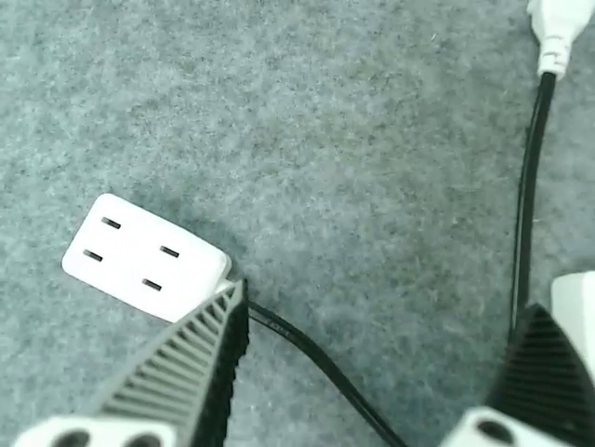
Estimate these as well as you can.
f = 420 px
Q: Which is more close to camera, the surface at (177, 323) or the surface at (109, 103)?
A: surface at (177, 323)
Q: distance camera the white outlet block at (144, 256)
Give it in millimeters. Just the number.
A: 113
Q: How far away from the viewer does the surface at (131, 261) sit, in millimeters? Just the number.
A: 113
